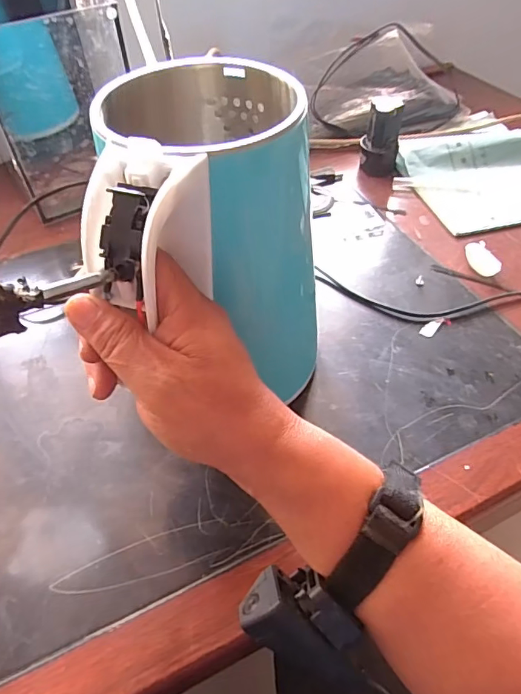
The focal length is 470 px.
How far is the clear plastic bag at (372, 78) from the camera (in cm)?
70.2
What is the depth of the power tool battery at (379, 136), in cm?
60.3
